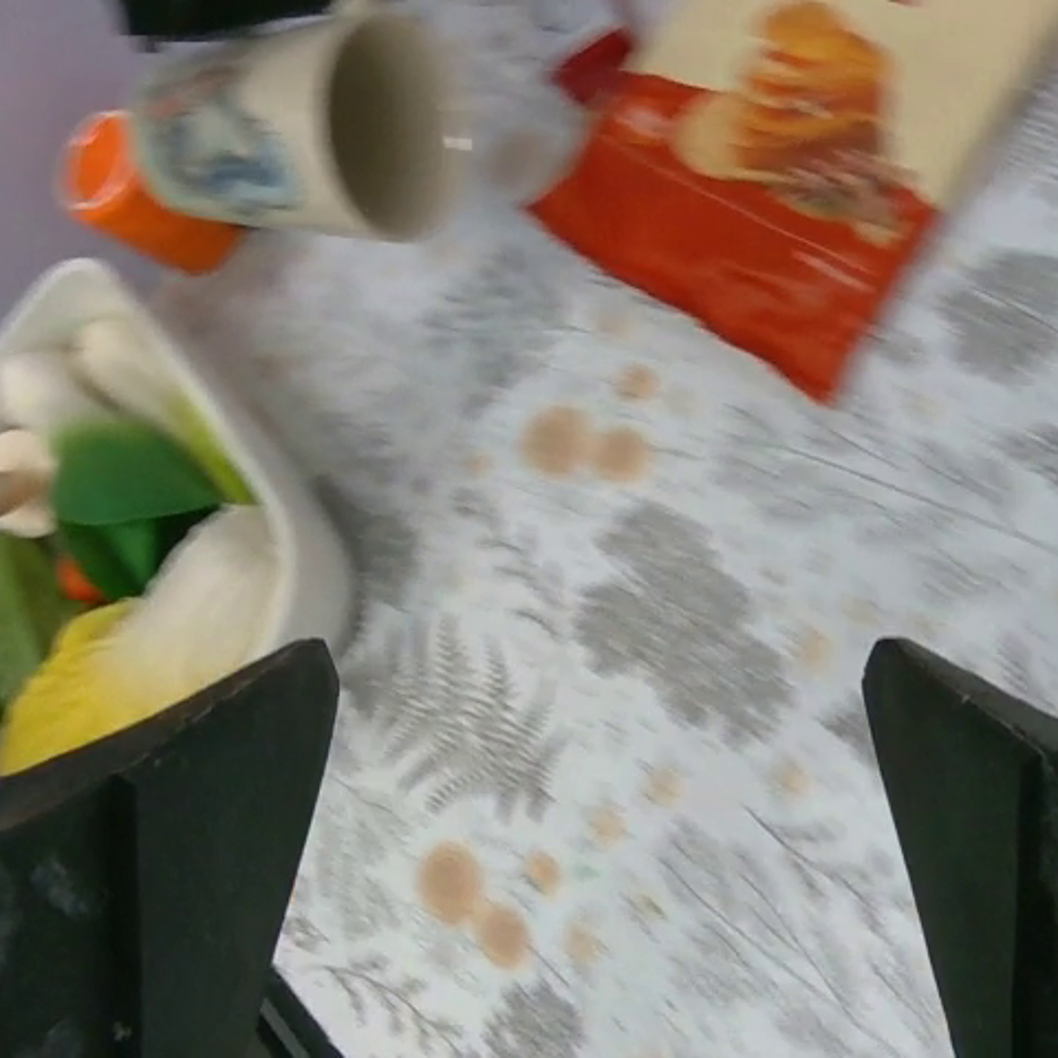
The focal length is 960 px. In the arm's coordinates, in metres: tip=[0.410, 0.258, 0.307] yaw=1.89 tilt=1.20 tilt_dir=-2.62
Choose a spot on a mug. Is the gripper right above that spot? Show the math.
Mug: at (303, 122)
Spot straight below the gripper: (926, 749)
Gap right in the picture ≈ -0.189 m
Gap up in the picture ≈ 0.247 m
Picture right, in the arm's axes = (cos(yaw), sin(yaw)) = (cos(1.89), sin(1.89)) = (-0.314, 0.949)
Picture up, in the arm's axes = (-sin(yaw), cos(yaw)) = (-0.949, -0.314)
Move = gap right × picture right + gap up × picture up = -0.189 × (-0.314, 0.949) + 0.247 × (-0.949, -0.314) = (-0.175, -0.257) m
New position = tip + move = (0.410, 0.258) + (-0.175, -0.257) = (0.235, 0.001) m
Distance to move = √((-0.175)² + (-0.257)²) = 0.311 m
Lined up (within 0.02 m)? 0.311 ≥ 0.02, so no
